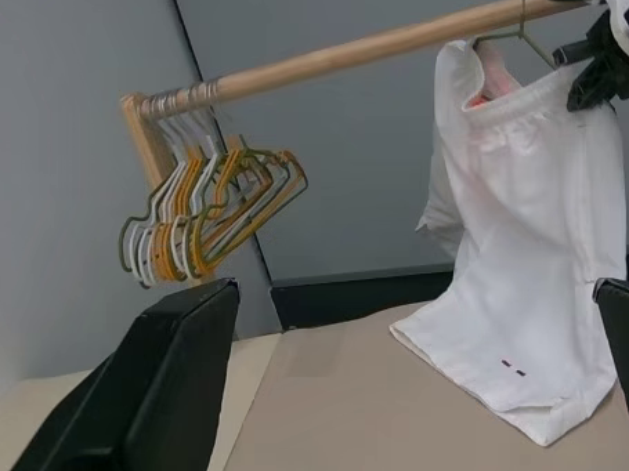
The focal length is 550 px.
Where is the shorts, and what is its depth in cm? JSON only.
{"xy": [527, 258], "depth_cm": 59.0}
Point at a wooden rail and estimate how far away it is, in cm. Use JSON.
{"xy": [379, 43], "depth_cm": 60.4}
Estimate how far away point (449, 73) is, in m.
0.60
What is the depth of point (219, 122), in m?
0.65
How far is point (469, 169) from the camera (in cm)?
62.0
